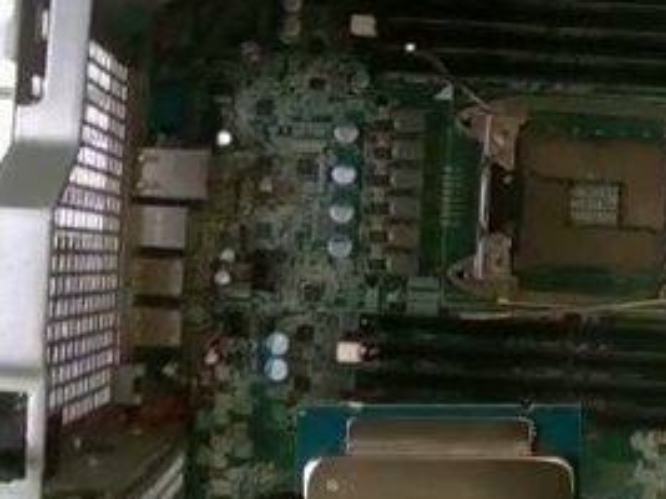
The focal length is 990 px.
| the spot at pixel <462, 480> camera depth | 13.6 centimetres |
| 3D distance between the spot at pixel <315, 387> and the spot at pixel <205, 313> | 4.9 centimetres |
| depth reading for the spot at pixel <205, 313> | 36.1 centimetres |
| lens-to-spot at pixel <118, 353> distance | 33.0 centimetres |
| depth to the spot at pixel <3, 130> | 38.8 centimetres |
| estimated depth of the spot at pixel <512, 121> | 35.7 centimetres |
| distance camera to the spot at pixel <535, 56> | 35.9 centimetres |
